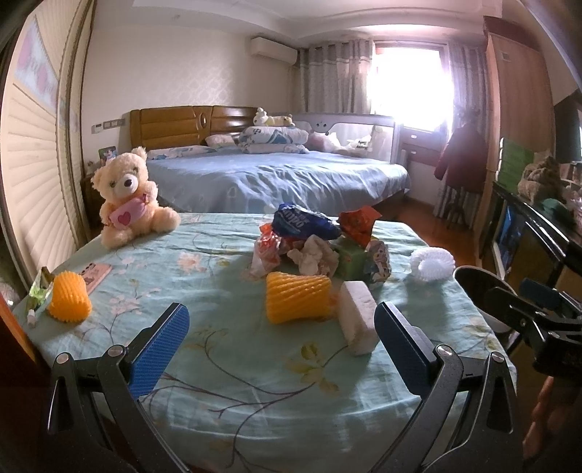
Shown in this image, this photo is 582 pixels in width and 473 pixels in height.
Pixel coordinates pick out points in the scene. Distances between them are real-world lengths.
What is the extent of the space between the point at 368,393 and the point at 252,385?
11.3cm

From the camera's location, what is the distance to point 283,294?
240 millimetres

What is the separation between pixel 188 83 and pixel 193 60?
327mm

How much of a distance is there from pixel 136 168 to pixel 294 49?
3.724 m

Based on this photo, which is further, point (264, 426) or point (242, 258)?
point (242, 258)

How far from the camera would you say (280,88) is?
2962mm

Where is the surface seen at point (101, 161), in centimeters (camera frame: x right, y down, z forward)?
(-168.1, -73.2, 152.2)

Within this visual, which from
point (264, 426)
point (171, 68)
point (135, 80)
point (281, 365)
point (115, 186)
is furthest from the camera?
point (171, 68)

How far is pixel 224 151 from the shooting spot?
210.7 cm

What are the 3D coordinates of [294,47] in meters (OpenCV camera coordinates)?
(0.229, -3.067, 2.613)

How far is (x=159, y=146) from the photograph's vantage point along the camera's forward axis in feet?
6.602

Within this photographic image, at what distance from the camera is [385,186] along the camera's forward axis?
4.423 feet

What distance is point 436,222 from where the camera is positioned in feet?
6.448

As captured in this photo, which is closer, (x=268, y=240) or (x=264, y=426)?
(x=264, y=426)

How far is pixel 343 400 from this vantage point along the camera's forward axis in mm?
164

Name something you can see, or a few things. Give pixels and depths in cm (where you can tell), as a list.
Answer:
- bed [275,178]: 74.7 cm
- pink card [95,273]: 30.7 cm
- white foam net [432,262]
- counter [226,378]: 18.6 cm
- blue snack bag [304,222]: 33.1 cm
- green box [351,257]: 32.1 cm

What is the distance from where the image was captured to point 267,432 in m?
0.138

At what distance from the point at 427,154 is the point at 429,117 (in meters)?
0.493
